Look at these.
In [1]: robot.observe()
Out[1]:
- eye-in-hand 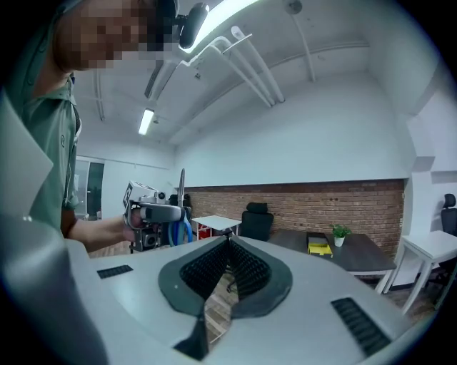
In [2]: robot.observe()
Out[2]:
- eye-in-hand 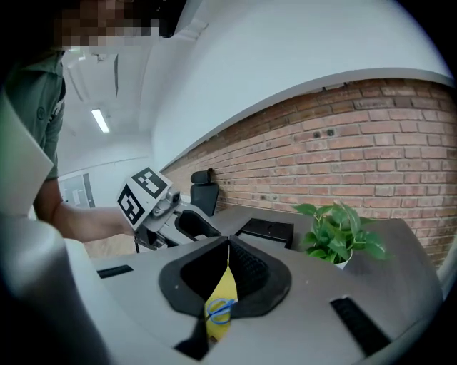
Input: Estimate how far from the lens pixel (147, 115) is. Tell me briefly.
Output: About 90.8 inches from the camera.
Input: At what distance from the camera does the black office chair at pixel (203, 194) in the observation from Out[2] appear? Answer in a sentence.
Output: I'd estimate 41.7 inches.
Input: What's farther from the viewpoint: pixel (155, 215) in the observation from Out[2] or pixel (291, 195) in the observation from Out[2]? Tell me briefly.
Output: Pixel (291, 195) in the observation from Out[2].
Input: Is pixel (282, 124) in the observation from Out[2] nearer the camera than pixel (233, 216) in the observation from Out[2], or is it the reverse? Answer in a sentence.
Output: Pixel (282, 124) in the observation from Out[2] is the nearer one.
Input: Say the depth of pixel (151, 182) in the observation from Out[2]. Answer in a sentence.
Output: It's roughly 6.0 inches from the lens.
